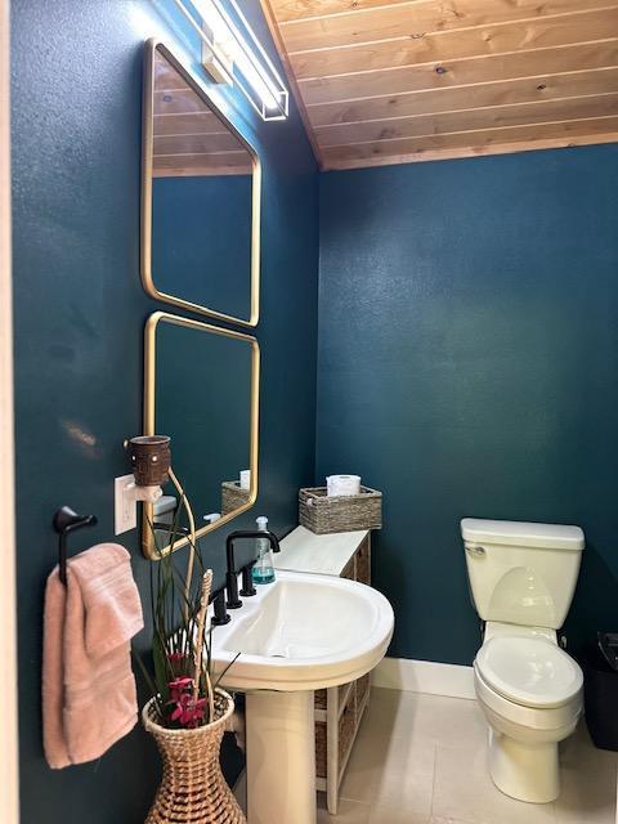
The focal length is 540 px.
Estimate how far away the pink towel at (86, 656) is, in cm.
88.3
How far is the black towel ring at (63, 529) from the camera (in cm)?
91.8
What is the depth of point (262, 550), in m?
1.697
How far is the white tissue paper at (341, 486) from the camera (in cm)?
242.2
